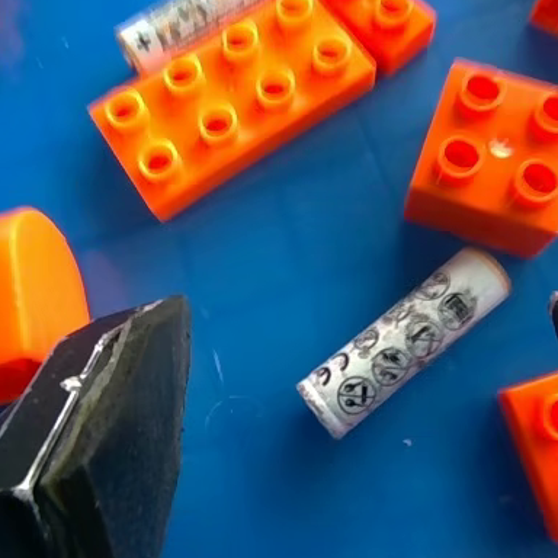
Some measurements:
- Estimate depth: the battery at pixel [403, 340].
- 11.8 centimetres
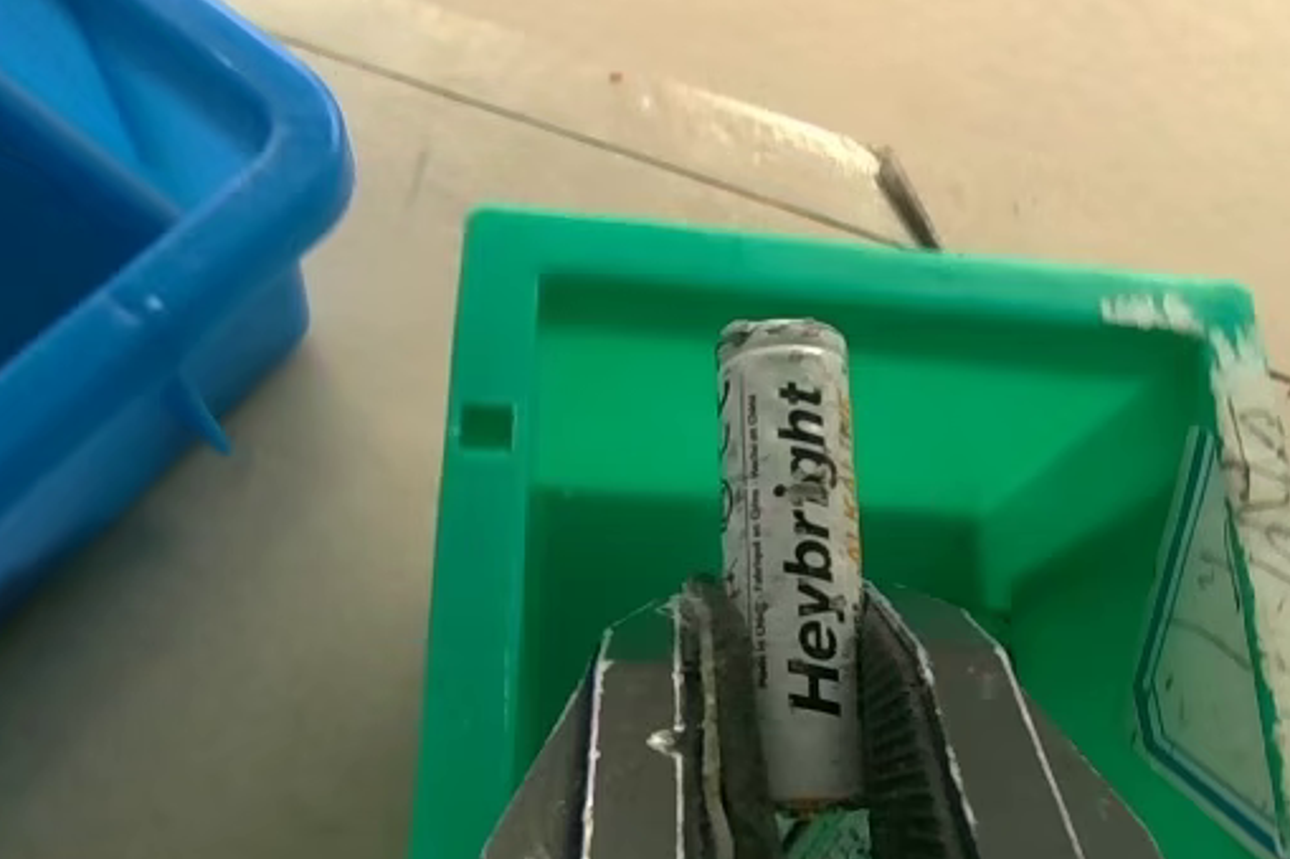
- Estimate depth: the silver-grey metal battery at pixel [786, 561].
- 9.2 centimetres
